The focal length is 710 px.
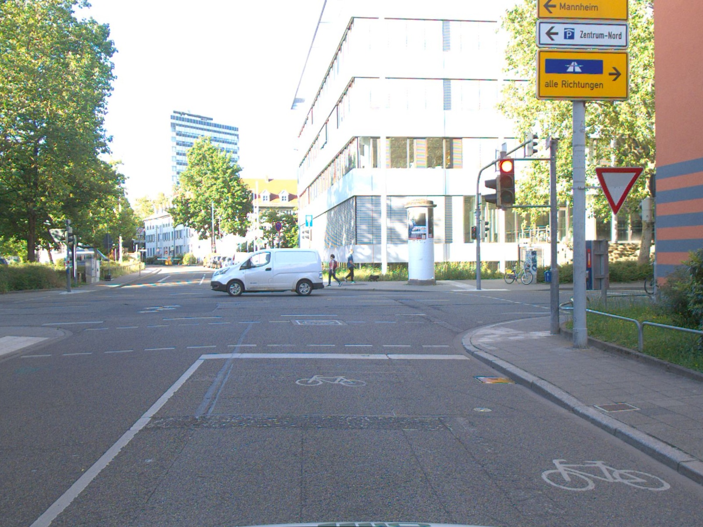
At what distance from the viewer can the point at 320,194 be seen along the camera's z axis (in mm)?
69166

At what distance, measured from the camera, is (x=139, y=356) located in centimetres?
1162

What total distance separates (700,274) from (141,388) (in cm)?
759

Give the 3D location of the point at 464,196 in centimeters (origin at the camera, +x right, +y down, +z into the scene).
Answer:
(766, -438, 4837)

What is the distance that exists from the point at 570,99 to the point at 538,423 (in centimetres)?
609

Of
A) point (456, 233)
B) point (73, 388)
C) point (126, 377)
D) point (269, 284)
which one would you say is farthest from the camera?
point (456, 233)

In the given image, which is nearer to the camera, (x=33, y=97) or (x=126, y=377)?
(x=126, y=377)

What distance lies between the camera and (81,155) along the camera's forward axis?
3585 centimetres

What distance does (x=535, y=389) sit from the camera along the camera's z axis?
885 cm

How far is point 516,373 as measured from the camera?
9780 mm

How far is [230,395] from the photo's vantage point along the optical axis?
7955mm

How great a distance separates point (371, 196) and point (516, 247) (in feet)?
34.6

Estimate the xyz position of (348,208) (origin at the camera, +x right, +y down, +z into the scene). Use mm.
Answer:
(-229, -3754, 50593)

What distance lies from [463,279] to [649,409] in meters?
31.7

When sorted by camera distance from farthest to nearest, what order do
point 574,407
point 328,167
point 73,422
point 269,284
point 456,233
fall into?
point 328,167 → point 456,233 → point 269,284 → point 574,407 → point 73,422

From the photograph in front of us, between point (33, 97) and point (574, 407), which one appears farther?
point (33, 97)

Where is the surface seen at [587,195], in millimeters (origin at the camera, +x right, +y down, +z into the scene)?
(12392, -3412, 37484)

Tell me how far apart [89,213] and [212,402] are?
51398 mm

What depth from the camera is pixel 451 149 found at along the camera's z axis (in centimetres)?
4815

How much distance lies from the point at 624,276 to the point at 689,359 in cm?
2856

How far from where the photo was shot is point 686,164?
16.4 m

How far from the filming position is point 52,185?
37.9m

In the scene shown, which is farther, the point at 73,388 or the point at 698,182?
the point at 698,182
